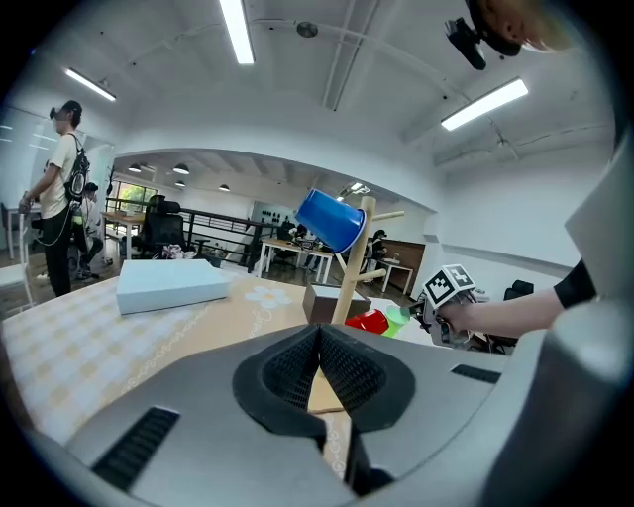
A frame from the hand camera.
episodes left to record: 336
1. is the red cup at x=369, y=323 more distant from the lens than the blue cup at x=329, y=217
Yes
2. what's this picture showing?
a gripper's view of a table with a blue cup hanging on a wooden stand, in a bright office-like room with people around.
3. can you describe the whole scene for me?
a gripper is reaching over a table with a checkered, flowery cloth, where a blue cup hangs on a wooden stand near a red cup, a green one and a pale blue box. someone's hand is holding another device with a black and white marker on it at the right. behind that is a big white room with ceiling lights, desks and a few people.
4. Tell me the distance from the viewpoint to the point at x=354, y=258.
21 centimeters
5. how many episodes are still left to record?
336 episodes
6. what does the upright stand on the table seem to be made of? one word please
wood
